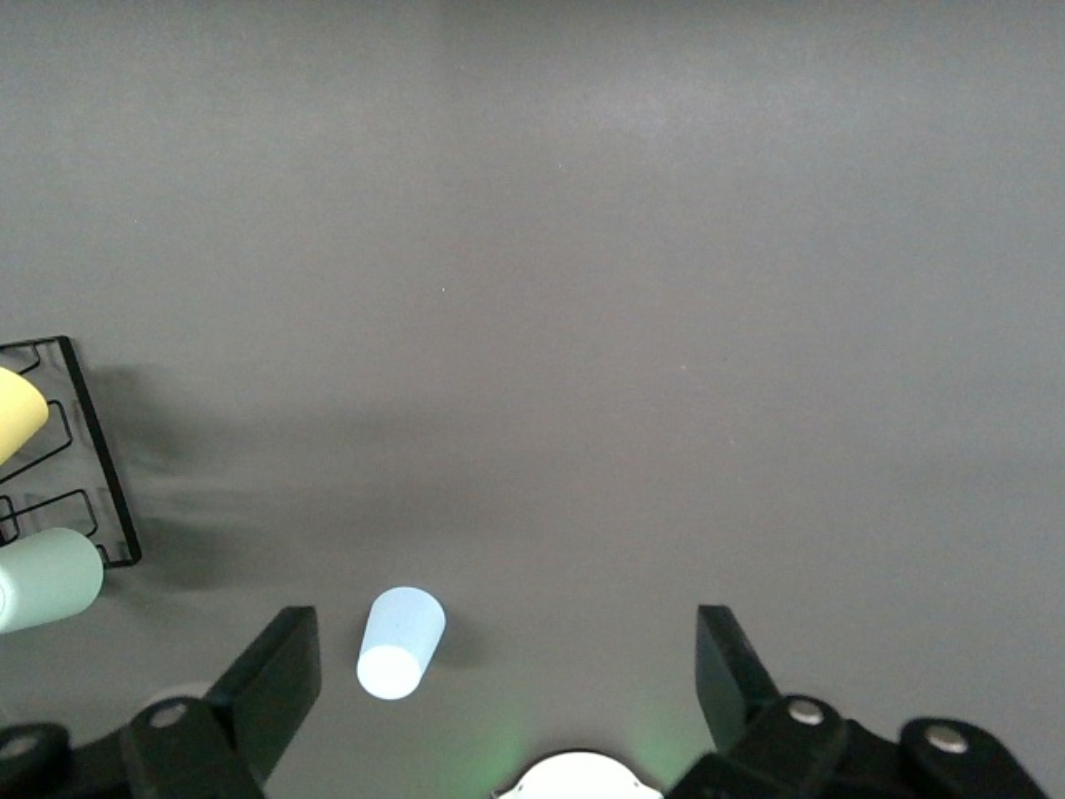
the blue cup near (401,643) distance to camera	57.0 cm
3D dist the blue cup near (401,643) to the holder near (84,451)	35.1 cm
the blue cup near (401,643) estimated length	10.6 cm
the blue cup near (401,643) width, estimated	6.6 cm
the holder near (84,451) depth value	60.1 cm
